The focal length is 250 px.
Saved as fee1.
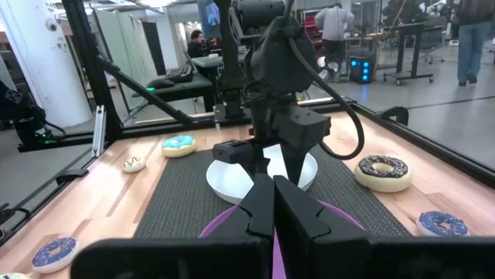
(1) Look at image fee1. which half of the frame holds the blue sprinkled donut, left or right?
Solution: left
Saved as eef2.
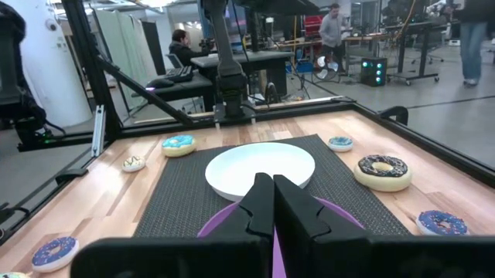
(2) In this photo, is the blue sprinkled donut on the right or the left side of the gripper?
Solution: right
